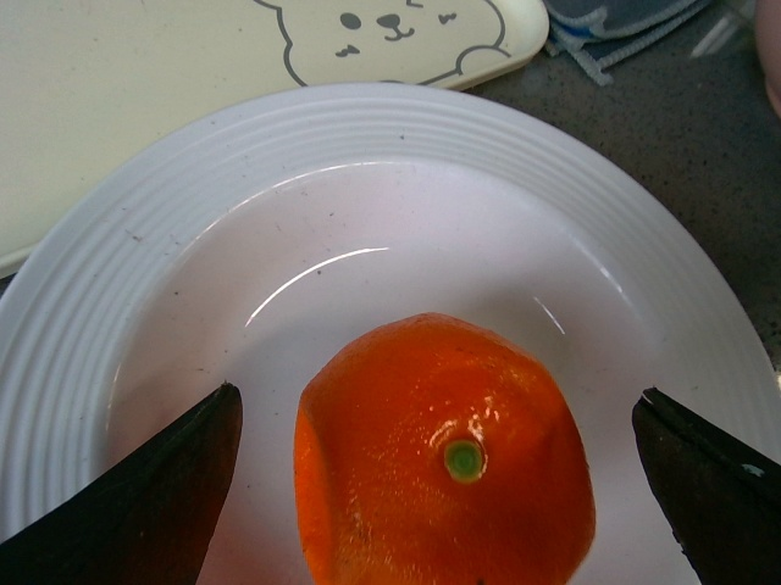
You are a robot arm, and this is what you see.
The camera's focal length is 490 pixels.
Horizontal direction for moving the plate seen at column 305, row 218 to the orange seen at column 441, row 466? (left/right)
right
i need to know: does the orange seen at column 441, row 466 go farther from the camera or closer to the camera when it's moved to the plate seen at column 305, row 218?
farther
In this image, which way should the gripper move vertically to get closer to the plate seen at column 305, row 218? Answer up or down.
up
